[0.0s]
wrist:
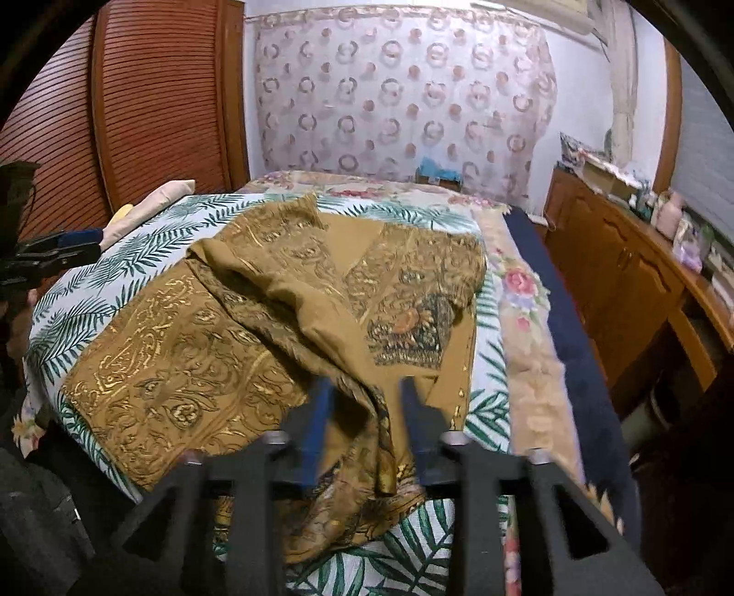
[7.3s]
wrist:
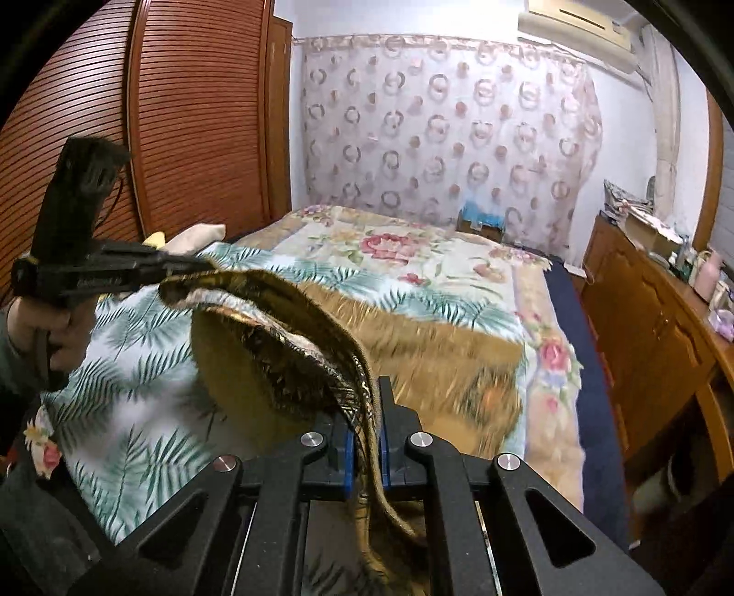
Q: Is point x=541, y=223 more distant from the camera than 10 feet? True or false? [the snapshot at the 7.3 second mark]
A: False
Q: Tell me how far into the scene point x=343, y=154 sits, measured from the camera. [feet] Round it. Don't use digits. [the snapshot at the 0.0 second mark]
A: Six feet
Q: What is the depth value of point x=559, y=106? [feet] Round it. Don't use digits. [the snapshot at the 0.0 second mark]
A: Four feet
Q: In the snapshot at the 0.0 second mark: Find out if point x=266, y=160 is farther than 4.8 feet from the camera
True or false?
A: True
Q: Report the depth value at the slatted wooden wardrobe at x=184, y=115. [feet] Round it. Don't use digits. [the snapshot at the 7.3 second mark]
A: Two feet
